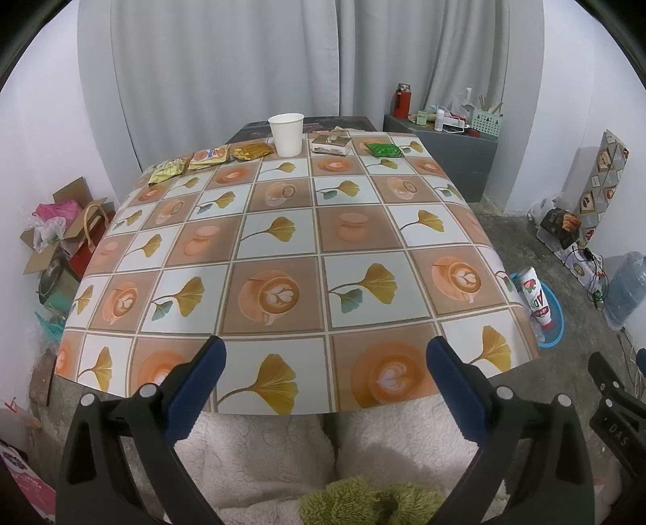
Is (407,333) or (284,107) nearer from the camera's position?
(407,333)

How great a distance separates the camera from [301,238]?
29.8 cm

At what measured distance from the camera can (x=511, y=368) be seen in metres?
0.172

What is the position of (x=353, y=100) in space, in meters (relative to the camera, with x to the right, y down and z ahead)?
(0.143, -0.793, 0.943)

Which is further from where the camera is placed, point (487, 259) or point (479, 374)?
point (487, 259)

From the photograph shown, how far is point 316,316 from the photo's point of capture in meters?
0.225

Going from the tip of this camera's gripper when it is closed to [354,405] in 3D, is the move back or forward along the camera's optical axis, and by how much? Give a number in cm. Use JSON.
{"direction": "forward", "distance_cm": 4.2}

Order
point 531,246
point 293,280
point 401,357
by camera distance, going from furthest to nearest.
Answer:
point 531,246 → point 293,280 → point 401,357

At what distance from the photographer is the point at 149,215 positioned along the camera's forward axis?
36.5cm

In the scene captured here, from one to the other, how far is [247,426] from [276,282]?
5.68 inches

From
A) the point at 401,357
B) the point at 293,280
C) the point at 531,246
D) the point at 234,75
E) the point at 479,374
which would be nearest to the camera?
the point at 479,374

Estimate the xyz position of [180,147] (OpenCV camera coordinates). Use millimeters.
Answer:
(-754, -661, 1033)

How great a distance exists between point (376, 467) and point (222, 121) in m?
1.348

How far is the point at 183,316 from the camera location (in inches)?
8.86

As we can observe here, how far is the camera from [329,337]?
0.689 ft

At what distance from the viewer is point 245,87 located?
888 millimetres

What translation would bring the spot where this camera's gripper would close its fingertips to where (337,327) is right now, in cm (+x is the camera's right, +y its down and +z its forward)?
(1.3, 1.4, 8.6)

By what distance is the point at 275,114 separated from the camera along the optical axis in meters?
1.024

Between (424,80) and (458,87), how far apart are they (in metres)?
0.213

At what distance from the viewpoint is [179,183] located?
0.444 m

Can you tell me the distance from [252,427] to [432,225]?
31.6cm

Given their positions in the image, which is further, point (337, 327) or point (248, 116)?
point (248, 116)

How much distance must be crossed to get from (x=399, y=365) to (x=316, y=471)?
0.125 m

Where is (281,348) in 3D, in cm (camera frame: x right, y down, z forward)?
(-3.5, 6.5, 20.4)

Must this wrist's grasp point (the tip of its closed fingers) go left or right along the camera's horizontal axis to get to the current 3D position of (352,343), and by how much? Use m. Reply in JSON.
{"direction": "right", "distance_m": 0.026}

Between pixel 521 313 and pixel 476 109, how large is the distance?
3.970 ft

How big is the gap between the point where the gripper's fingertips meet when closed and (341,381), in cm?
7.6
